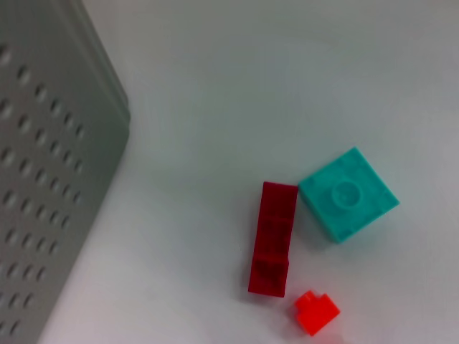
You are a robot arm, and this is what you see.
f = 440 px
how long the dark red long block at (273, 240) in real life
In centimetres, please.
4.8
open gripper how much for the teal square block at (348, 195)? In centimetres, please.
3.4
Jaw opening for the dark red long block at (273, 240)? In centimetres, please.
1.5
I'd like to know the distance between the small bright red block at (315, 312) and the grey-green perforated storage bin at (50, 179). In centimetres, please.
11.5
Determine whether the small bright red block at (315, 312) or the grey-green perforated storage bin is closer to the camera.
grey-green perforated storage bin
